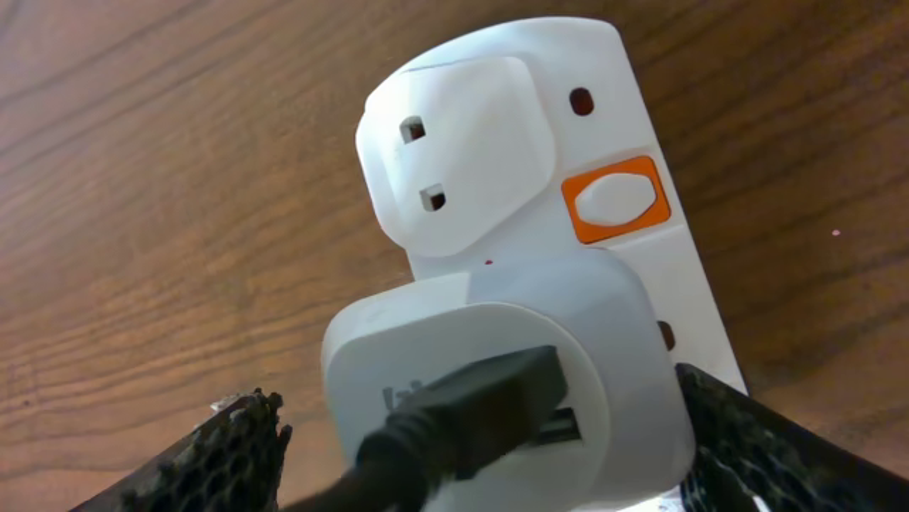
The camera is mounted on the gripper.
[request] Does the width of the orange switch at pixel (591,232) exceed 0.85 cm?
[reply] Yes
[request] How distant is the orange switch at pixel (591,232) from the white adapter at pixel (565,303)?
[reply] 3.4 cm
[request] How far does the camera sit from the orange switch at pixel (591,232)?
[reply] 10.3 cm
